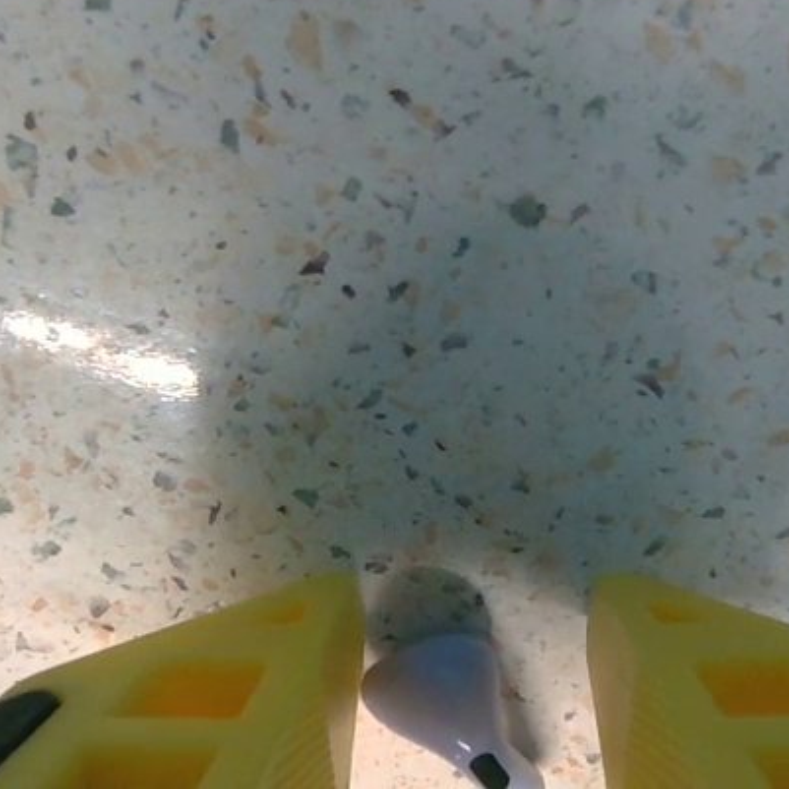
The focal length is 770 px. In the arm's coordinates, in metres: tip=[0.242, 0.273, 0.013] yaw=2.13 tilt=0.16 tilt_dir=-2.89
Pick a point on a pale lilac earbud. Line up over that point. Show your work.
Pale lilac earbud: pixel (431, 681)
Going straight down, the gripper lands at: (473, 596)
Offset right in the picture ≈ -0.005 m
Offset up in the picture ≈ -0.006 m
Picture right, in the arm's axes = (cos(yaw), sin(yaw)) = (cos(2.13), sin(2.13)) = (-0.531, 0.848)
Picture up, in the arm's axes = (-sin(yaw), cos(yaw)) = (-0.848, -0.531)
Move = offset right · picture right + offset up · picture up = -0.005 · (-0.531, 0.848) + (-0.006) · (-0.848, -0.531) = (0.008, -0.001) m
Target = tip + move = (0.242, 0.273) + (0.008, -0.001) = (0.250, 0.272) m
Length of the move = √(0.008² + (-0.001)²) = 0.008 m
Lined up to begin with (within 0.02 m)? 0.008 < 0.02, so yes
